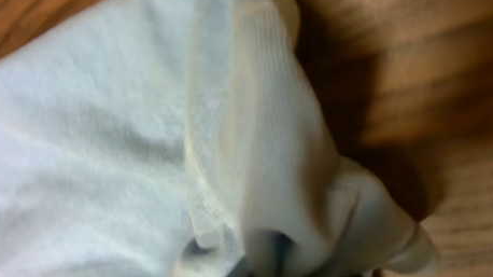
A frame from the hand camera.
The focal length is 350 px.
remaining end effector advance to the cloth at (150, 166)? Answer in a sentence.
The gripper's remaining advance to be level with the cloth at (150, 166) is 0.046m.
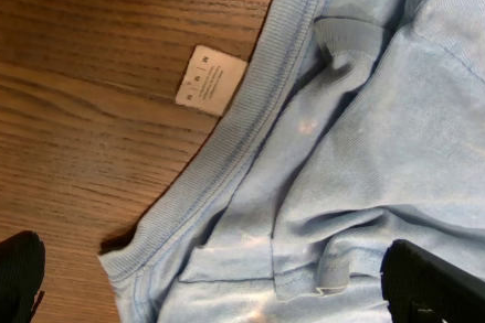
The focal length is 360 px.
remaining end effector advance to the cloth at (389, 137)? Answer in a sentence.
The gripper's remaining advance to be level with the cloth at (389, 137) is 0.076m.
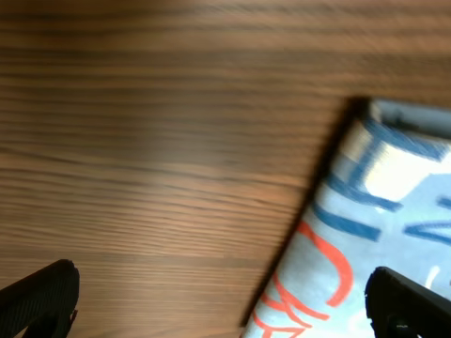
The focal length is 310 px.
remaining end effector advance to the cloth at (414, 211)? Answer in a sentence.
The gripper's remaining advance to be level with the cloth at (414, 211) is 0.052m.
